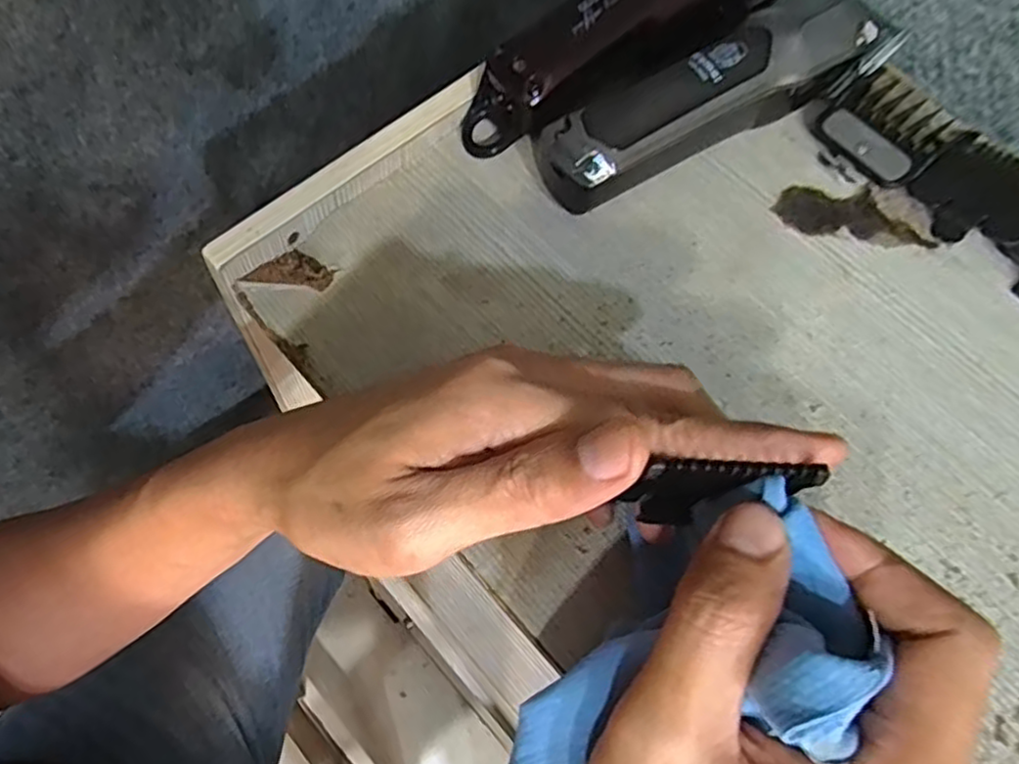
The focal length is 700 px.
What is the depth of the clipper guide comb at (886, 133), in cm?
31.0
